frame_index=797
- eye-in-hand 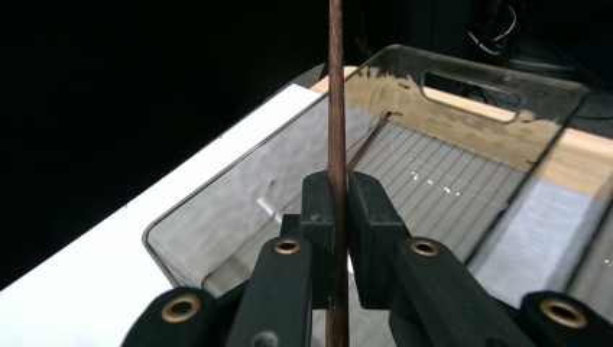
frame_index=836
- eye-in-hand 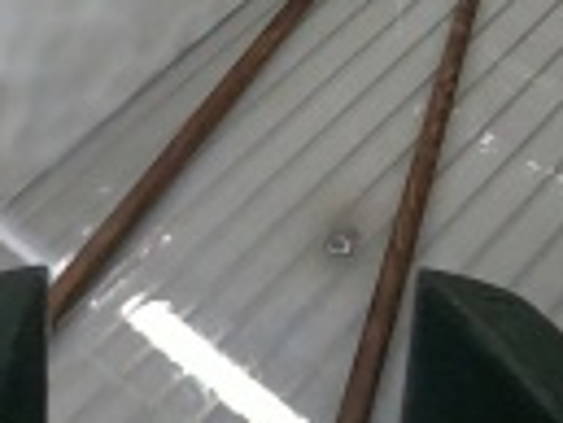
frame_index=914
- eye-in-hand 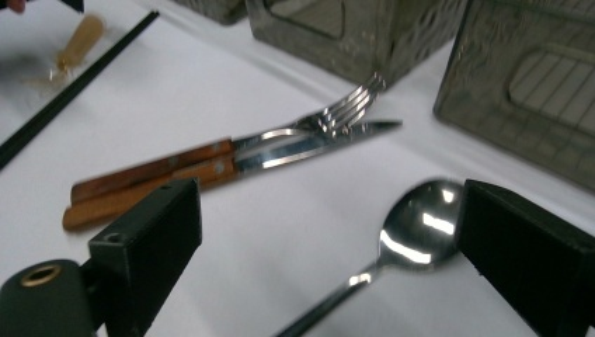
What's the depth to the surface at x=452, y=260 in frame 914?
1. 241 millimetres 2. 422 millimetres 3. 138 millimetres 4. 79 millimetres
3
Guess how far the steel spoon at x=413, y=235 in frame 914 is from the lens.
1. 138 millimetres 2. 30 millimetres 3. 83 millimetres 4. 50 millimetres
1
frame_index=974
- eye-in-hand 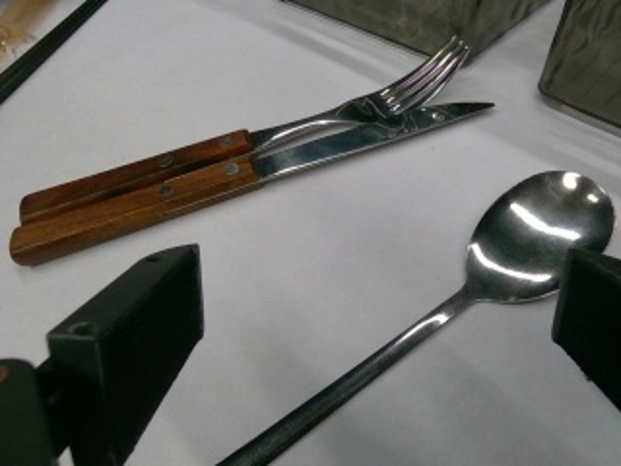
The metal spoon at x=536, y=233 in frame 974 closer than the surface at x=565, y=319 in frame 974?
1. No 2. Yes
1
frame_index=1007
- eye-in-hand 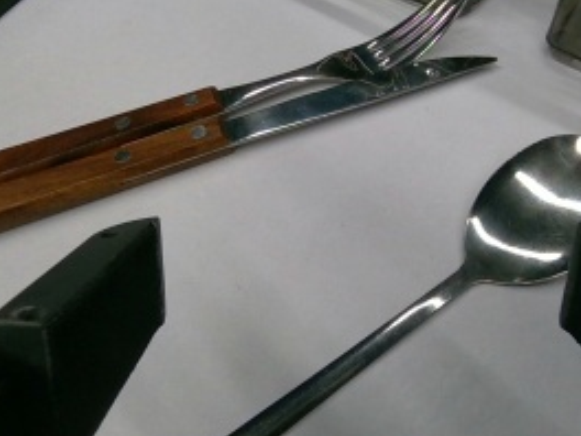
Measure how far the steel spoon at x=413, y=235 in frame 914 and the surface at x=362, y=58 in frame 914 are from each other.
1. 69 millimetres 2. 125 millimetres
2
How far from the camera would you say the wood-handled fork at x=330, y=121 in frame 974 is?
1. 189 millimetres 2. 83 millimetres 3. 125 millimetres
1
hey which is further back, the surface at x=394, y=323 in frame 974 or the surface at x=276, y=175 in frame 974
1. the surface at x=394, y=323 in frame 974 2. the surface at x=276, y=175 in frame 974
2
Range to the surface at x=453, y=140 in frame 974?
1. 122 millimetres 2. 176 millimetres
2
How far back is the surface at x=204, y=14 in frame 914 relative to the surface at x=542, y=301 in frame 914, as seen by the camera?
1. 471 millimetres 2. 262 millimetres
2
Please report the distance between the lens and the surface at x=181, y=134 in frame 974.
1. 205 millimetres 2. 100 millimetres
1
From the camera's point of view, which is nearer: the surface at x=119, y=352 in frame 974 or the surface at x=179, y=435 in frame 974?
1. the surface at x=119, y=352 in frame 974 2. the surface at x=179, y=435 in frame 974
1
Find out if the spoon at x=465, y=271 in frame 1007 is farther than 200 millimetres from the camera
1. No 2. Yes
1
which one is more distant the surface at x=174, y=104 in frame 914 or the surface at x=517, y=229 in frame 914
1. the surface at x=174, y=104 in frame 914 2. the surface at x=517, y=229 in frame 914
1
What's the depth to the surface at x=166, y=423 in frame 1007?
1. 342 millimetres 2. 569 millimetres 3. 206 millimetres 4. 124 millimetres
4
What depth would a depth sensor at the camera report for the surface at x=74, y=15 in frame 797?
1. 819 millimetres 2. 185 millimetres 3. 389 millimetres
3
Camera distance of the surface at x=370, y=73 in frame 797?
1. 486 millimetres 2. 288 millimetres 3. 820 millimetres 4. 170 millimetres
2
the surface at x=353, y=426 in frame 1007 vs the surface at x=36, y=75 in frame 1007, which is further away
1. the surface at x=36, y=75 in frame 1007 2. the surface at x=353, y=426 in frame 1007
1
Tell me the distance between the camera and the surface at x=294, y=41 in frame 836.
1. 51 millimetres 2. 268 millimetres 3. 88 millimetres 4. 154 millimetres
2
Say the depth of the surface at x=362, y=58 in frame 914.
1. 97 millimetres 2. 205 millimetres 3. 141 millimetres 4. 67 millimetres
2
